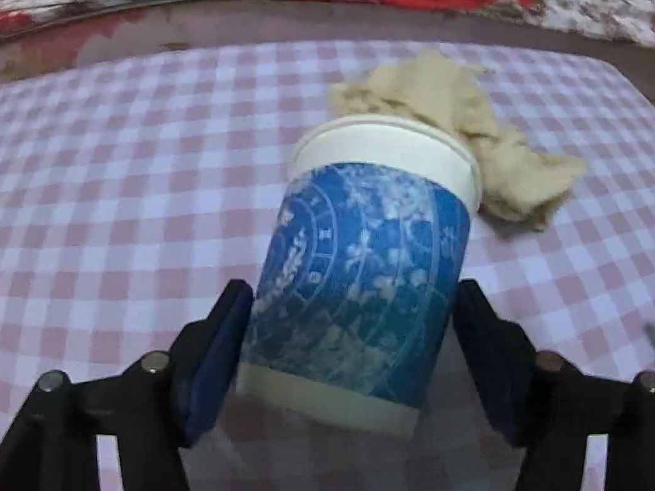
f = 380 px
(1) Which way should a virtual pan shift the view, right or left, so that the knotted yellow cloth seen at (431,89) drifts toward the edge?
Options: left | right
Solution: left
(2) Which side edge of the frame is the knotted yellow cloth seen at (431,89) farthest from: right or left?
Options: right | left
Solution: left
